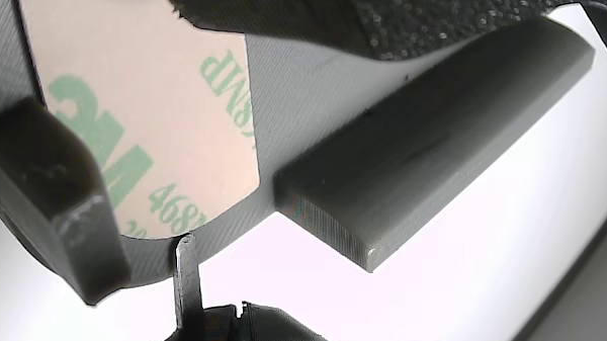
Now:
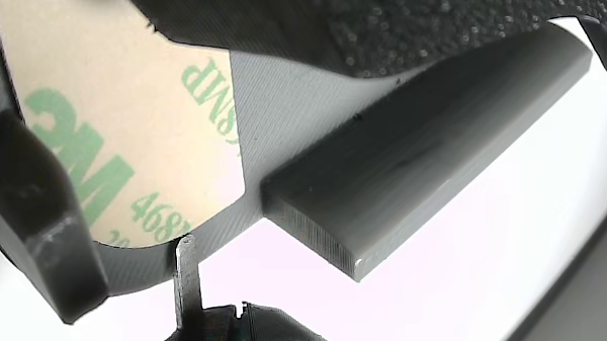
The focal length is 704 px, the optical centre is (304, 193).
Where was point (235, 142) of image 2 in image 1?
[250, 134]
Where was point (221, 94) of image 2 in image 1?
[238, 86]
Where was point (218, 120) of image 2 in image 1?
[234, 112]
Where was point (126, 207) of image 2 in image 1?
[144, 198]
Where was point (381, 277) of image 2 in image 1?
[385, 281]
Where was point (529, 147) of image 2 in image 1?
[530, 151]
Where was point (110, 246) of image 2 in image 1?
[127, 237]
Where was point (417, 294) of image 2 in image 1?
[420, 299]
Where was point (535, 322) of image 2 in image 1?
[536, 328]
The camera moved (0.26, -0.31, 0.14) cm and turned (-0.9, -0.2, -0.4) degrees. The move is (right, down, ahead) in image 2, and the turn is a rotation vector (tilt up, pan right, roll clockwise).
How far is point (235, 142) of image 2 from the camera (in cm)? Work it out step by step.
Same point in image 1: (250, 134)
Lens distortion: small
Without the rotation = (250, 134) rotated by (0.9, 0.2, 0.4) degrees = (253, 122)
Parallax in y = 122 - 142 = -20 px
Pixels from centre = 122 - 193 = -71 px
Depth = (focal length * move down - pixels from centre * move ahead) / parallax = (704 * (-0.31) - (-71) * 0.14) / (-20) = (-218.24 - (-9.94)) / (-20) = -208.3 / (-20) = 10.4 cm
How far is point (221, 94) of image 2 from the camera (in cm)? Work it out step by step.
Same point in image 1: (238, 86)
Lens distortion: small
Without the rotation = (238, 86) rotated by (0.9, 0.2, 0.4) degrees = (241, 74)
Parallax in x = 241 - 221 = 20 px
Pixels from centre = 241 - 304 = -63 px
Depth = (focal length * move right - pixels from centre * move ahead) / parallax = (704 * 0.26 - (-63) * 0.14) / 20 = (183.04 - (-8.82)) / 20 = 191.86 / 20 = 9.6 cm
